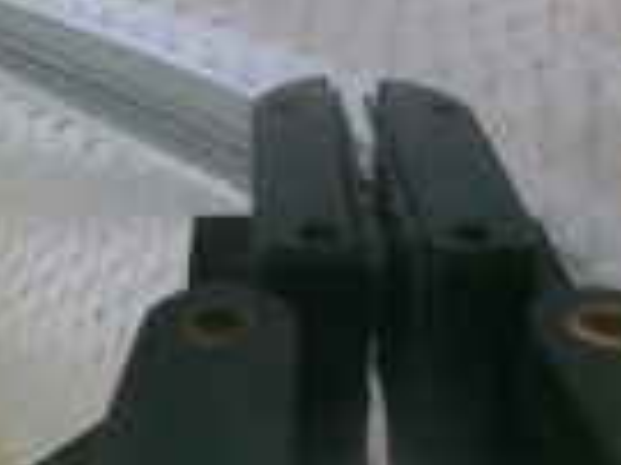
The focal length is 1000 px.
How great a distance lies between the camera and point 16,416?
0.601 ft

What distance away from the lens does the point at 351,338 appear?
0.077 meters

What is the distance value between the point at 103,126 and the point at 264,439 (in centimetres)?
11.2

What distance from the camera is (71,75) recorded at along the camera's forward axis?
6.42 inches

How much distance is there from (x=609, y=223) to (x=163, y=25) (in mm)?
74

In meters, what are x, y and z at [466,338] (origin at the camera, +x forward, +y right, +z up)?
(0.076, 0.011, -0.008)

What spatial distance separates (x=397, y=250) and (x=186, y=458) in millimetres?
30

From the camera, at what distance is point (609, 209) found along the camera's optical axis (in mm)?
115

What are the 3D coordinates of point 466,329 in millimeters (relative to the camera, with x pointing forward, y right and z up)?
(75, 11, -7)

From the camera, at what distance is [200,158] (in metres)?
0.147

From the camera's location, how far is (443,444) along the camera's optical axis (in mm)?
79

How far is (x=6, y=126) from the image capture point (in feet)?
0.564

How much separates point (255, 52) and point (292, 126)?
51 millimetres

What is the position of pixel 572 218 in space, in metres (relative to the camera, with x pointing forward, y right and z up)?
(0.116, 0.030, 0.002)

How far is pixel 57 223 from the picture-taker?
6.72 inches

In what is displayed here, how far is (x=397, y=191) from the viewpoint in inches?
3.31
